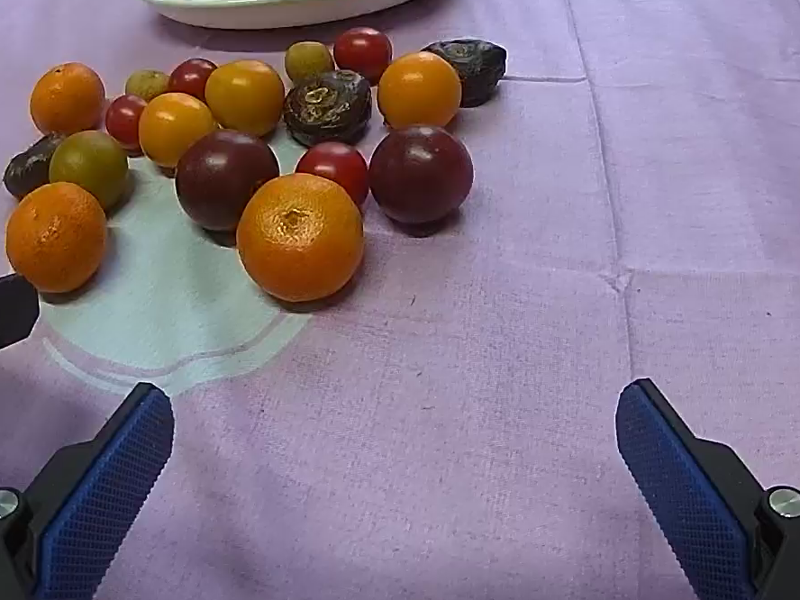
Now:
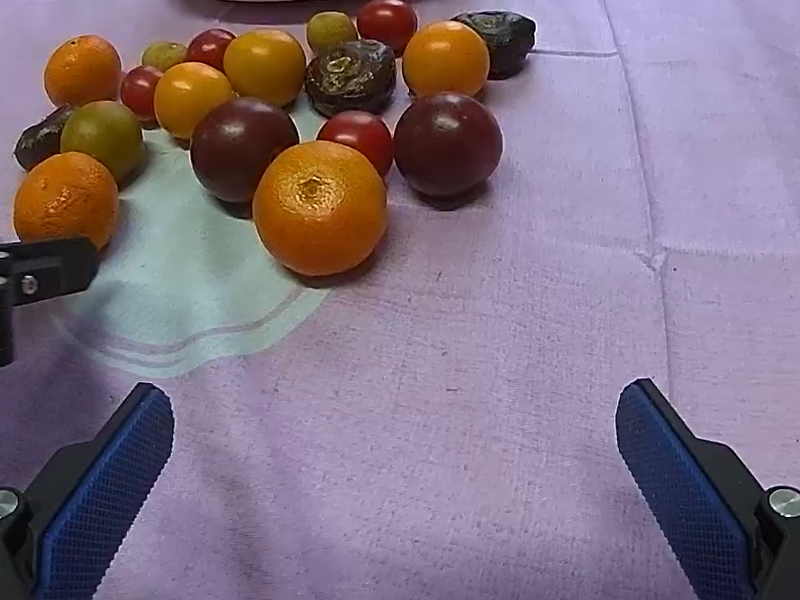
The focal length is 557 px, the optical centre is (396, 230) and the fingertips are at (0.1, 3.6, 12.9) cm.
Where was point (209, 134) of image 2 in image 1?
[193, 166]
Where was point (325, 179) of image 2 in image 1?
[305, 211]
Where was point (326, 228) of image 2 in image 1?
[305, 257]
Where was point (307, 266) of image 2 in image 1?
[289, 292]
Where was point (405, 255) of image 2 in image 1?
[381, 281]
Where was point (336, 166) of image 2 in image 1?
[315, 198]
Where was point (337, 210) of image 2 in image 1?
[316, 241]
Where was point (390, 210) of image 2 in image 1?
[366, 237]
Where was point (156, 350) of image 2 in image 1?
[147, 374]
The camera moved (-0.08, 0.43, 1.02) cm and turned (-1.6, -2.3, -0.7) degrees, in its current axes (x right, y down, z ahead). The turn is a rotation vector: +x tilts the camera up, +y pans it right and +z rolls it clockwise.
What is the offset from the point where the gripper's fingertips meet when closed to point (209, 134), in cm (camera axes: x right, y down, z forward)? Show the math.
Match in image 1: (193, 166)
Lens distortion: too large to triangulate
Depth by eye ~ 19.2 cm
Right of the camera ~ -6.8 cm
Down from the camera ~ -3.5 cm
From the fingertips = (right, down, depth) - fingertips = (-6.8, -3.5, 19.2) - (0.1, 3.6, 12.9) = (-6.9, -7.1, 6.3) cm
If I closed now, would that point be between the fingertips? no
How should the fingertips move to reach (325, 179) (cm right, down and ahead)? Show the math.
Match in image 1: (305, 211)
Lens distortion: small
Corrected for the turn = (305, 211) rotated by (1.6, 2.3, 0.7) degrees = (328, 195)
Disparity in y = 195 - 179 = 16 px
Pixels from centre = 195 - 230 = -35 px
Depth = (focal length * move down - pixels from centre * move ahead) / disparity = (557 * 0.43 - (-35) * 1.02) / 16 = (239.51 - (-35.7)) / 16 = 275.21 / 16 = 17.2 cm
Right of the camera = (x - centre x) * depth / focal length = (325 - 396) * 17.2 / 557 = -2.2 cm
Down from the camera = (y - centre y) * depth / focal length = (179 - 230) * 17.2 / 557 = -1.6 cm
From the fingertips = (right, down, depth) - fingertips = (-2.2, -1.6, 17.2) - (0.1, 3.6, 12.9) = (-2.3, -5.2, 4.3) cm
If I closed now, would that point be between the fingertips? no
